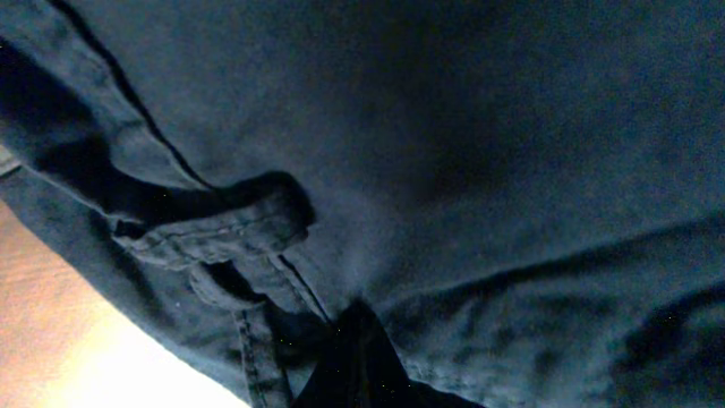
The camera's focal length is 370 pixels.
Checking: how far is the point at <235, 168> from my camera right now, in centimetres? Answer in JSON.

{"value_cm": 8.9}

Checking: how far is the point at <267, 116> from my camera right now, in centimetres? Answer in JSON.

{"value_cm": 8.0}

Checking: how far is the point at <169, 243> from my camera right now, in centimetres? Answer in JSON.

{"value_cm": 9.3}

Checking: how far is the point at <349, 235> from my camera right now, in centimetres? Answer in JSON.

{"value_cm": 9.6}

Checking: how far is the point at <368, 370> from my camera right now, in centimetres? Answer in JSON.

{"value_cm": 6.6}

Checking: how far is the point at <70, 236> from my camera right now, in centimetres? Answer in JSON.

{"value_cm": 9.9}

